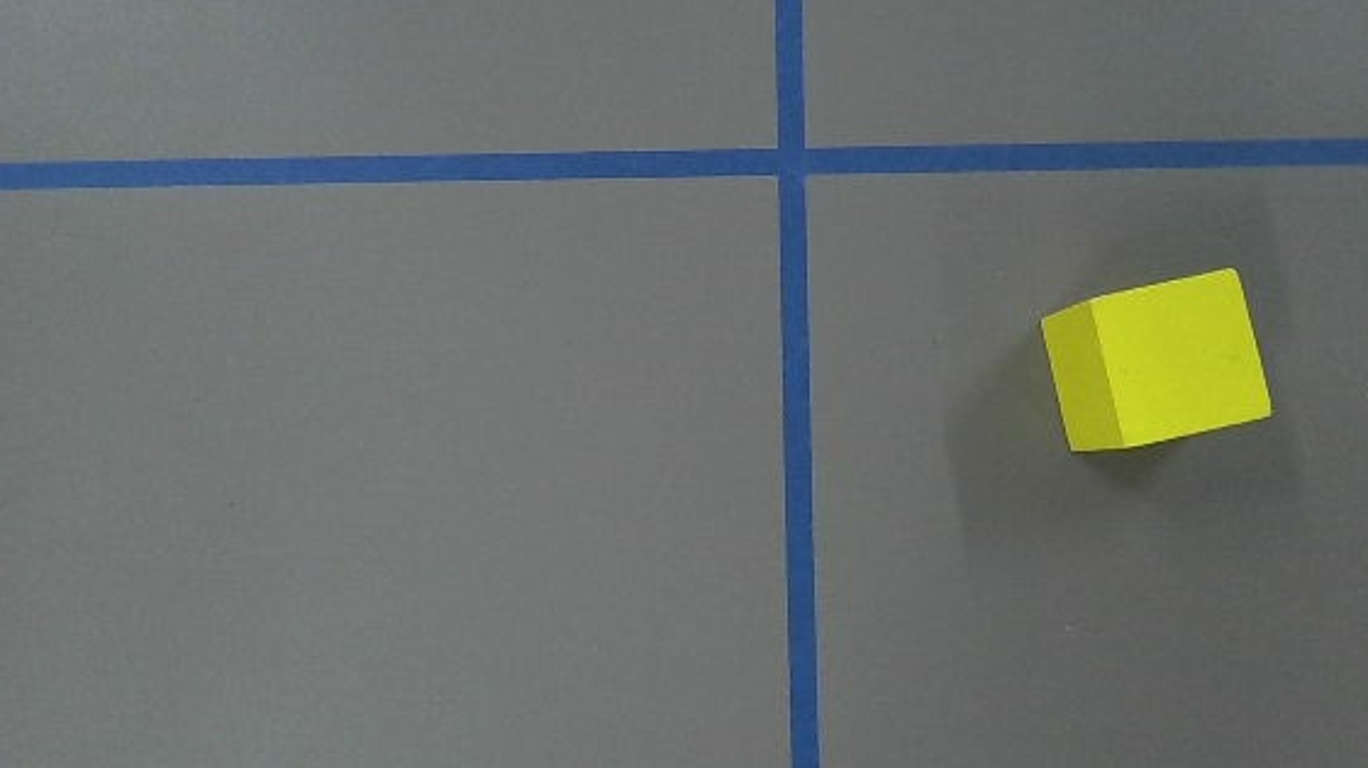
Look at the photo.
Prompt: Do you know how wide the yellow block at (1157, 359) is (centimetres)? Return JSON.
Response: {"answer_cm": 6.6}

